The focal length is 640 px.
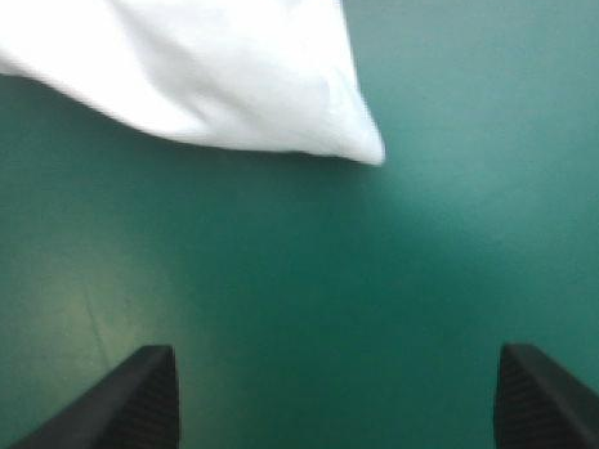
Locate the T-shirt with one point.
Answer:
(187,49)

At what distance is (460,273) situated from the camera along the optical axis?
7.89 inches

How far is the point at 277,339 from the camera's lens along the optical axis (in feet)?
0.681

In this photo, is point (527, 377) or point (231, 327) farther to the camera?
point (231, 327)

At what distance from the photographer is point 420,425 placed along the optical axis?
20.9cm

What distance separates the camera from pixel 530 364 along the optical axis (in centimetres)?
10.3

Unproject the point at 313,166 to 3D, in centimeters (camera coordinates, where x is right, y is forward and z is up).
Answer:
(0.4, 19.8, 1.8)

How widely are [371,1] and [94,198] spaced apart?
0.344 ft

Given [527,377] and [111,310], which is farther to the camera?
[111,310]

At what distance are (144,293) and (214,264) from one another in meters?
0.025

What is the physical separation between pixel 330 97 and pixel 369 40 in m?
0.032

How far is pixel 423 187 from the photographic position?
0.646 feet

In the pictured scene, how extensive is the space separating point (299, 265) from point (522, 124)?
0.082m

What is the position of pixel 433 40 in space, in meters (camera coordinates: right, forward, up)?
(0.040, 0.190, 0.055)

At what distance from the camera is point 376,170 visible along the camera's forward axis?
0.197 meters

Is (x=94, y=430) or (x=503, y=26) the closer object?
(x=94, y=430)

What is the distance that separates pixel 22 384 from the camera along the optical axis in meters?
0.216

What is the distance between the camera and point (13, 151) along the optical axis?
204mm
